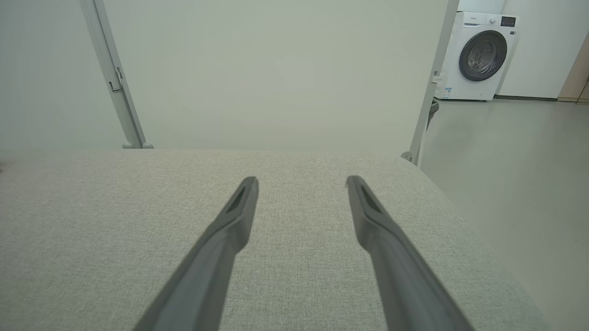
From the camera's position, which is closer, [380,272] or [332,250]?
[380,272]

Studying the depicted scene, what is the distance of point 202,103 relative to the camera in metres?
0.688

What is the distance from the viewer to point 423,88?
633 mm

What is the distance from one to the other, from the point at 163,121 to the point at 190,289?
79.6cm

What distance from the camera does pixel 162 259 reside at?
0.218 metres

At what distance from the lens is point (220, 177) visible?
0.348m

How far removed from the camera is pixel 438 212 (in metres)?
0.295

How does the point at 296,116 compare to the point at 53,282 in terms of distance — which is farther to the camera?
the point at 296,116

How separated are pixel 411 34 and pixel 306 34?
266 millimetres

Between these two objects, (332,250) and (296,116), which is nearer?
(332,250)

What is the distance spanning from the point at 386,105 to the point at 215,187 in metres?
0.547

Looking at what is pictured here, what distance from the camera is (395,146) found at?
0.724 m

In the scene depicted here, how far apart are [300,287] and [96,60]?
0.822 m

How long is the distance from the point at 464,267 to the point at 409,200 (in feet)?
0.351

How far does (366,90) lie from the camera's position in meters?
0.643

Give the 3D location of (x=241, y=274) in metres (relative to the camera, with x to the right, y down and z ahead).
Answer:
(-0.050, 0.101, 0.210)

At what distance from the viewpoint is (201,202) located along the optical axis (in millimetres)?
291

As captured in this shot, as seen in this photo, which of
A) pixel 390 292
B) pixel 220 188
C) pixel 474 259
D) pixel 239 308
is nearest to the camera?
pixel 390 292

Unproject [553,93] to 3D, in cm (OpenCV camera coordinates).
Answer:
(275.9, -77.9, 231.7)

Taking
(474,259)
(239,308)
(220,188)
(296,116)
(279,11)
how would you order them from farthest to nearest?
(296,116) → (279,11) → (220,188) → (474,259) → (239,308)

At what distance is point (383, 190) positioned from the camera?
33.3 centimetres

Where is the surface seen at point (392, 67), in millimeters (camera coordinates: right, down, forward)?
(259, -264, 610)

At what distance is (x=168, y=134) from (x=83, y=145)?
12.35 inches
